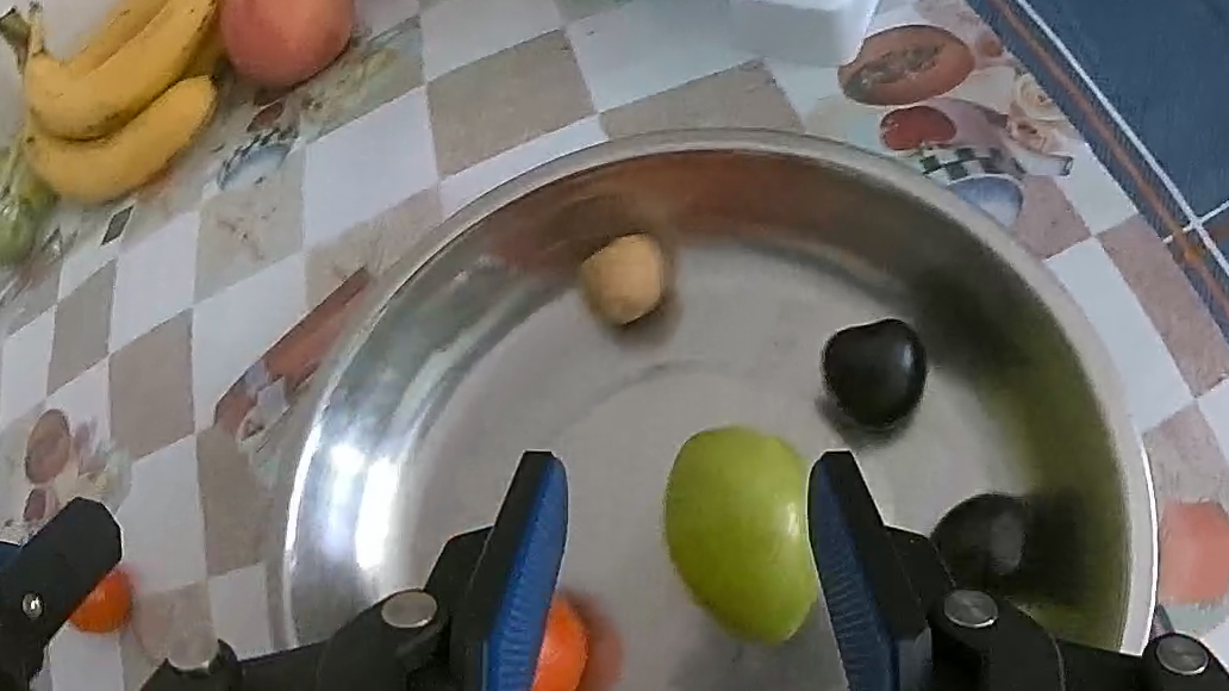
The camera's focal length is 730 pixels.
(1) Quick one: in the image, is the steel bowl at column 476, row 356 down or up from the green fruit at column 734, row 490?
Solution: up
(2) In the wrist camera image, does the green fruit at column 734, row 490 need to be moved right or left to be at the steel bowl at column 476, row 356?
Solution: left
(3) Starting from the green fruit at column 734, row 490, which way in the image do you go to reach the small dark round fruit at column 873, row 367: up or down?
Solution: up
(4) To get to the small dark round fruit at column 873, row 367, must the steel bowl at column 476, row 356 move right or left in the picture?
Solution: right
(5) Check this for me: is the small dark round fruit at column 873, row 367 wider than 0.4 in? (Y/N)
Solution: Y.
